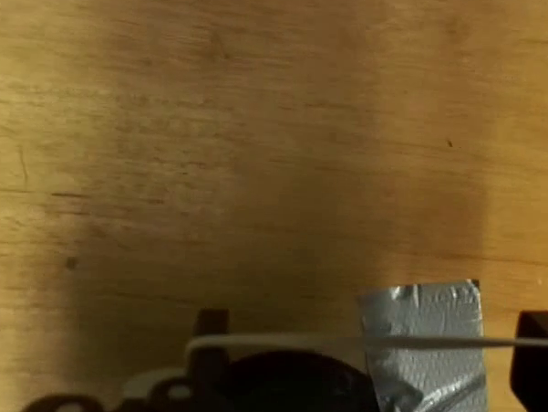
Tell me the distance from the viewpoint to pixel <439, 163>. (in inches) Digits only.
10.3

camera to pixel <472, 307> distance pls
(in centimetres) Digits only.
26.2

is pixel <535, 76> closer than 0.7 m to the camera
yes

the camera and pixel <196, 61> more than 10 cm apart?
yes

